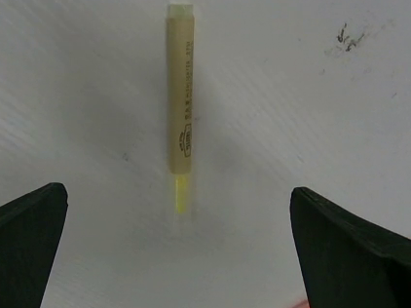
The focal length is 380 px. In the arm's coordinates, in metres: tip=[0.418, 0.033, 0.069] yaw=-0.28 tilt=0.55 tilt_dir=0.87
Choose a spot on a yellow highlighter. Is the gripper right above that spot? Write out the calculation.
Yellow highlighter: at (181, 104)
Going straight down, the gripper lands at: (155, 146)
Gap right in the image: about 0.012 m
Gap up in the image: about 0.023 m
Image right, in the arm's axes = (cos(yaw), sin(yaw)) = (cos(-0.28), sin(-0.28)) = (0.961, -0.276)
Image up, in the arm's axes = (-sin(yaw), cos(yaw)) = (0.276, 0.961)
Move = gap right * image right + gap up * image up = 0.012 * (0.961, -0.276) + 0.023 * (0.276, 0.961) = (0.018, 0.019) m
New position = tip + move = (0.418, 0.033) + (0.018, 0.019) = (0.436, 0.052) m
Distance to move = sqrt(0.018^2 + 0.019^2) = 0.026 m
Lined up (within 0.02 m)? 0.026 >= 0.02, so no
